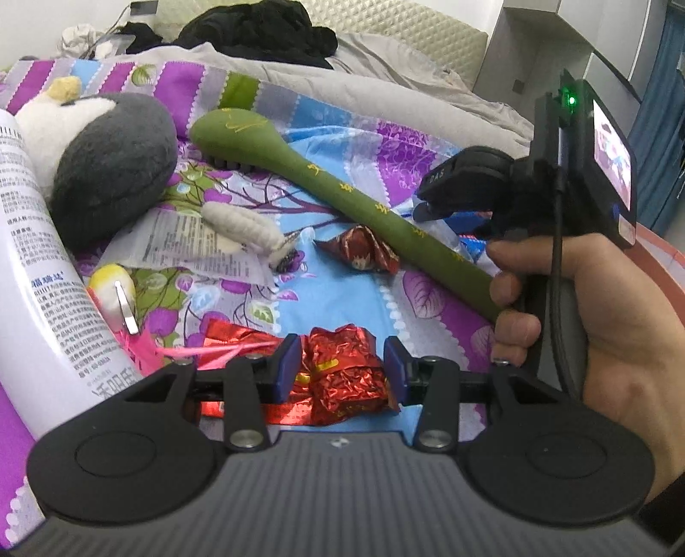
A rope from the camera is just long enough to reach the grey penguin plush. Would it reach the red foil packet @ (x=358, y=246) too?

no

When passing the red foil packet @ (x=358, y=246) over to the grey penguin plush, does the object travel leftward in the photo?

yes

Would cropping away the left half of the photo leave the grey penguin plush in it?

no

